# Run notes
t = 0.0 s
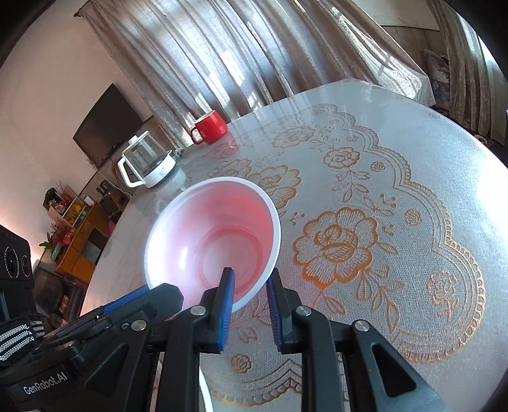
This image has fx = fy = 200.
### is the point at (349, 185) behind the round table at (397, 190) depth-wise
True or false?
true

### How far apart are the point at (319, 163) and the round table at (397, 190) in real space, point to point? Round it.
13cm

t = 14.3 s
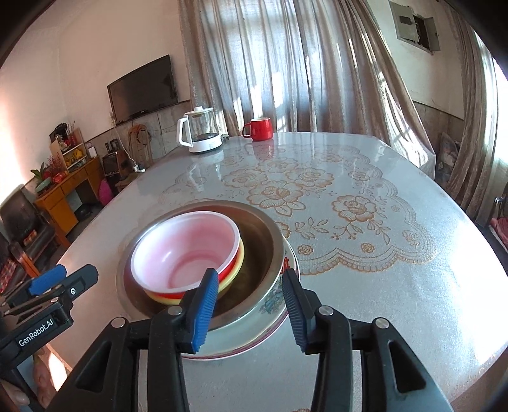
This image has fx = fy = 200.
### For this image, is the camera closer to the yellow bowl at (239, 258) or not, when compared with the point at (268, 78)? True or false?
true

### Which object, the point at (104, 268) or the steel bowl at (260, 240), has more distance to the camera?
the point at (104, 268)

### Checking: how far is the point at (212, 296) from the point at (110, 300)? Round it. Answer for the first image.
38cm

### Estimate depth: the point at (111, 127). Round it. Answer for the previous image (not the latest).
154cm

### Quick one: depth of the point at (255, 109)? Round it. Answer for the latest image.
162cm

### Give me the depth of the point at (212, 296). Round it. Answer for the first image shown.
9cm

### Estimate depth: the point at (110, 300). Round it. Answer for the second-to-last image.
31cm

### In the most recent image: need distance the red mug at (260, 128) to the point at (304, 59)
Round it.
129cm

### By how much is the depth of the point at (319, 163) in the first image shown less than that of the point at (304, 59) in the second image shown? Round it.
97cm

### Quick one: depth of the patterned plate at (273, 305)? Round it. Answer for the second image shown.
16cm

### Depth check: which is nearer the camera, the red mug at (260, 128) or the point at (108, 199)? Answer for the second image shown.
the red mug at (260, 128)

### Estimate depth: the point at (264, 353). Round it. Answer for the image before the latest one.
14cm

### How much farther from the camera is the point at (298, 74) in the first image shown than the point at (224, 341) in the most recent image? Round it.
110cm

